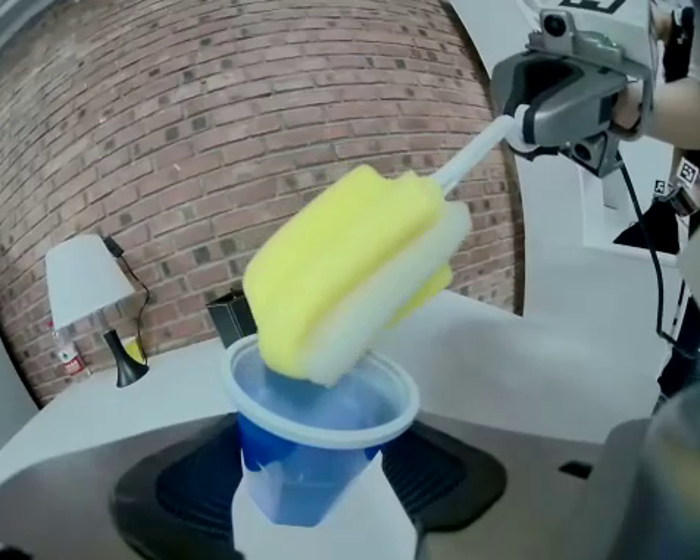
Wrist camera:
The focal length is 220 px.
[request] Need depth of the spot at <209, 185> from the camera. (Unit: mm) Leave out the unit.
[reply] 488
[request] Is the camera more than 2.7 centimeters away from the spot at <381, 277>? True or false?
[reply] true
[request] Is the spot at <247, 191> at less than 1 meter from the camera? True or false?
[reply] true
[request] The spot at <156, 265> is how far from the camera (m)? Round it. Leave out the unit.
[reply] 0.46
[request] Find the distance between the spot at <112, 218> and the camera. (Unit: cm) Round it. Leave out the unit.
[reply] 40
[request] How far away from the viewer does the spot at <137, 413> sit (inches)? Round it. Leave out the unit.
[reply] 9
